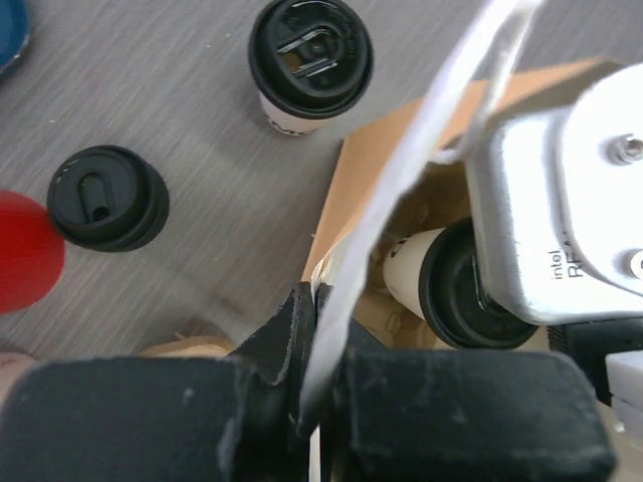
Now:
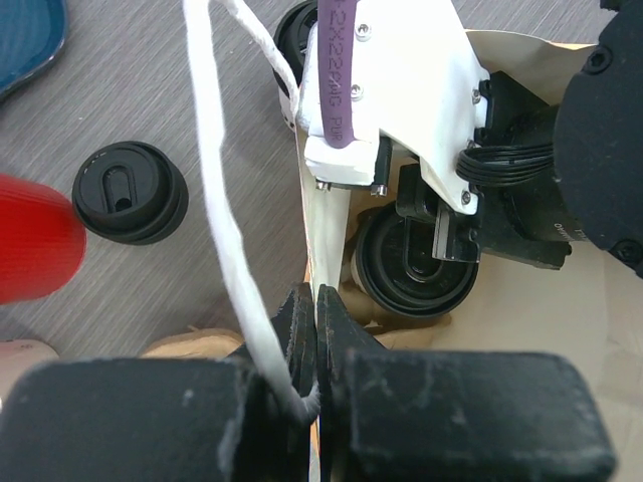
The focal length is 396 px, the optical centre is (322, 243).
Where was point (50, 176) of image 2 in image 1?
[23, 183]
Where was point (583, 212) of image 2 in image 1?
moved
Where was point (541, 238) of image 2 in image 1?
hidden
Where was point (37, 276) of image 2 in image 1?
[14, 291]
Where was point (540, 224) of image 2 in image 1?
moved
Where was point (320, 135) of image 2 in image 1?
moved
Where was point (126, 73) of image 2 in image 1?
[97, 72]
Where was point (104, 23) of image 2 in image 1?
[71, 18]
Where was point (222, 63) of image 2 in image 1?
[199, 58]
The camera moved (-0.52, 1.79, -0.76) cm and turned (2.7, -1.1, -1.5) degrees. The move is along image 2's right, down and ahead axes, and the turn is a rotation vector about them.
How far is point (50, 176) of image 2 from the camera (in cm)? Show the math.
In image 1: (23, 183)
Lens distortion: small
Without the rotation = (23, 183) rotated by (-2.7, 1.1, 1.5) degrees = (38, 195)
Disparity in y = 195 - 176 = 19 px
Pixels from centre = 195 - 243 = -48 px
Depth = (focal length × move down - pixels from centre × move ahead) / disparity = (396 × 1.79 - (-48) × (-0.76)) / 19 = (708.84 - 36.48) / 19 = 672.36 / 19 = 35.4 cm
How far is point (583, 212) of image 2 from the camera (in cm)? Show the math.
In image 1: it moved, so can't triangulate
Depth by eye ≈ 11.0 cm
